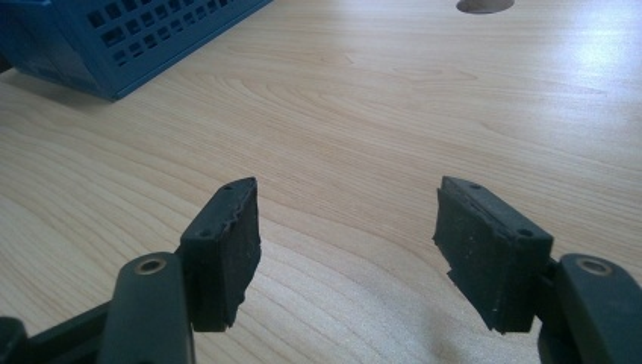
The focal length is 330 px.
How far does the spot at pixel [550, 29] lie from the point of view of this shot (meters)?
0.258 meters
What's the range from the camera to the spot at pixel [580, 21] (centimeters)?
25.8 centimeters
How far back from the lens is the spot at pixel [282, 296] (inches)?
5.7 inches
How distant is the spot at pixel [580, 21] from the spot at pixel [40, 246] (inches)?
16.2 inches
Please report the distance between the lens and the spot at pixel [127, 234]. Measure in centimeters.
18.8 centimeters
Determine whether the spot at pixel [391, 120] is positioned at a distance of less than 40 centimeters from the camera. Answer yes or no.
yes
